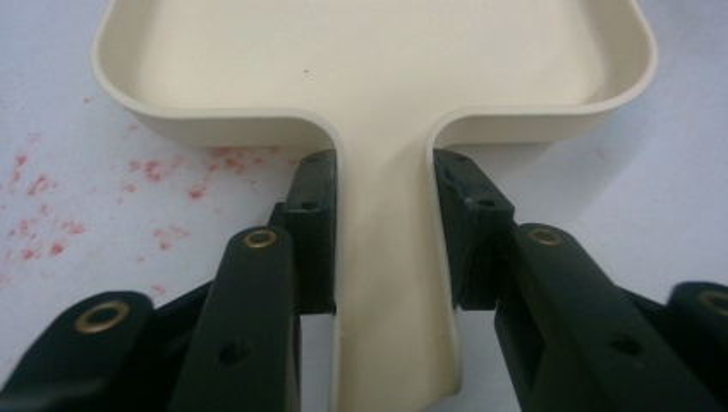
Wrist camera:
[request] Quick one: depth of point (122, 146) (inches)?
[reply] ~5.6 in.
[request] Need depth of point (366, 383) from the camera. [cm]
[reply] ~8.7 cm.
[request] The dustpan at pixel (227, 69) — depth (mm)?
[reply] ~118 mm.
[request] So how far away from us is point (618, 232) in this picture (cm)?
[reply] ~12.9 cm.
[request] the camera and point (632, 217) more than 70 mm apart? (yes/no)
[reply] Yes.
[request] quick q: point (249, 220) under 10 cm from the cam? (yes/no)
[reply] No.
